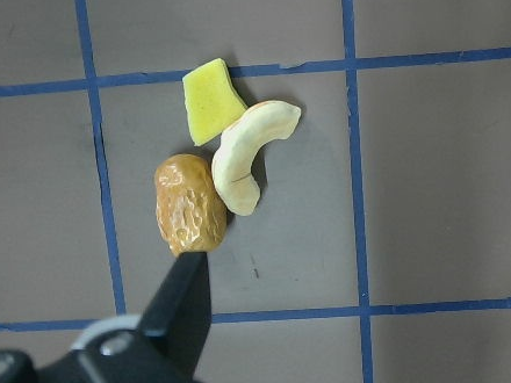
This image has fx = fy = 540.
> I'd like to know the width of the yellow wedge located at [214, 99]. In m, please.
Just about 0.049m.
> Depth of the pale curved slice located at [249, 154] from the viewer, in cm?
47.5cm from the camera.
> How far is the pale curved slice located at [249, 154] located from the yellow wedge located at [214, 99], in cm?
Straight line: 6.2cm.
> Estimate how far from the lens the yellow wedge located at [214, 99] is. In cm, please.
Maybe 48.8cm.
